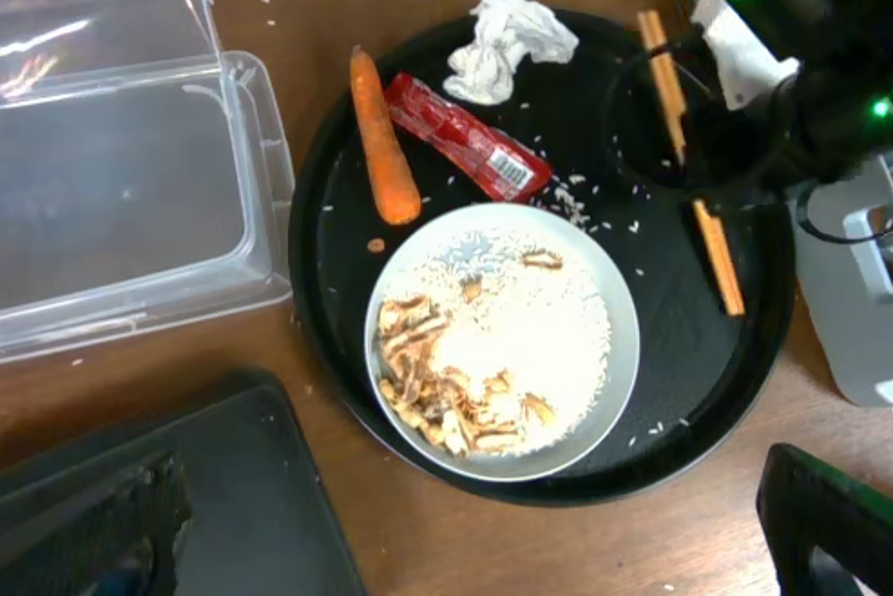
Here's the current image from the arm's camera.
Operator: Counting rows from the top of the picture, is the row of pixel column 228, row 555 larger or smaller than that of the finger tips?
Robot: larger
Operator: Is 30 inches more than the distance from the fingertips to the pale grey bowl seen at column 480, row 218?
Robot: yes
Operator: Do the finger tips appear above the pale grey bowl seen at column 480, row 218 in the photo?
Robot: no
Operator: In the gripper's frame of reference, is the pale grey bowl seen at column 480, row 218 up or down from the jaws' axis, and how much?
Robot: down 3.1 inches
